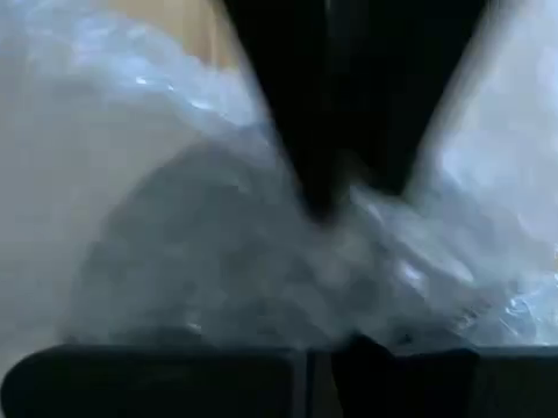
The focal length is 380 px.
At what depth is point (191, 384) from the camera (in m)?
0.04

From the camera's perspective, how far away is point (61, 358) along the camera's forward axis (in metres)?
0.04

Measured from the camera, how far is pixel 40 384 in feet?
0.12

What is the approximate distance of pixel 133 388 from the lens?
35 millimetres

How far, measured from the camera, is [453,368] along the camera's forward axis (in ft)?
0.12

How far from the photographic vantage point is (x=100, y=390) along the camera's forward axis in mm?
35

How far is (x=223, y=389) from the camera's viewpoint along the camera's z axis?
0.114 feet

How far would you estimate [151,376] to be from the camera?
1.36 inches

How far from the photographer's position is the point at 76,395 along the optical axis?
1.40 inches
